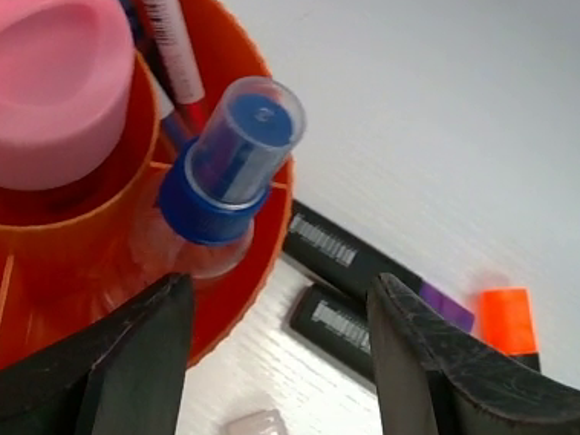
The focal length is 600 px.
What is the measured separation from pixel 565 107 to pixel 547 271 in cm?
10.9

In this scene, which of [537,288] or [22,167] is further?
[537,288]

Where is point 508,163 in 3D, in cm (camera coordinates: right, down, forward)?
(12.4, -3.1, 33.5)

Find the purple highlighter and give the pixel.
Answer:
(374,268)

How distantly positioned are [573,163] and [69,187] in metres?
0.307

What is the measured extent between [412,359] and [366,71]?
0.253 metres

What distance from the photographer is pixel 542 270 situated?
0.321 meters

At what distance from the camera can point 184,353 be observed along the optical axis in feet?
0.460

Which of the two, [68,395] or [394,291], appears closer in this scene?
[68,395]

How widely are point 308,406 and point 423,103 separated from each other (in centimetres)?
17.3

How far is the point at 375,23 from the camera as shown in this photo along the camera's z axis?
1.093 feet

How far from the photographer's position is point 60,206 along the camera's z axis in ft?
0.466

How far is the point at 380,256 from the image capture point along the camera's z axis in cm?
27.6

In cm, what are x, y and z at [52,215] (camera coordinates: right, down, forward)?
(-5.7, -0.1, 14.4)

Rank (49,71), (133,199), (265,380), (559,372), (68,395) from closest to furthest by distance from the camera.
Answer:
(68,395)
(49,71)
(133,199)
(265,380)
(559,372)

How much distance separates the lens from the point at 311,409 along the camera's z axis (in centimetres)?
25.9

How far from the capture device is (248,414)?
0.251m

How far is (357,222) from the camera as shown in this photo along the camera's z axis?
0.293 metres
